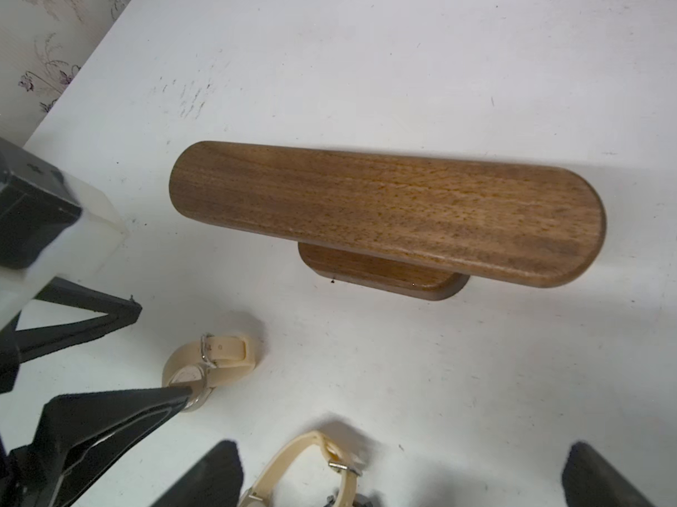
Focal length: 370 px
Distance, please: fingertips to the cream-strapped watch near x=337, y=457.
131 millimeters

